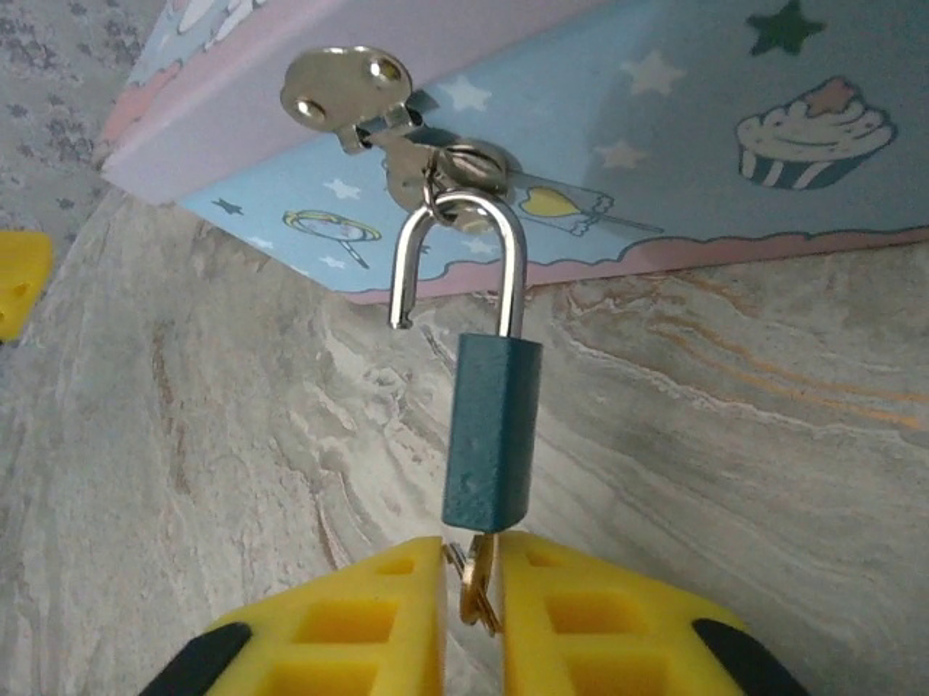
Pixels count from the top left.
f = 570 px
(1) If the tin seen at column 697, row 160 had to be moved to sit on the centre marker, should it go left or right?
Solution: Left.
(2) Would the centre of the photo get closer to the tin seen at column 697, row 160 if the tin seen at column 697, row 160 were nudged slightly leftward?
Solution: Yes.
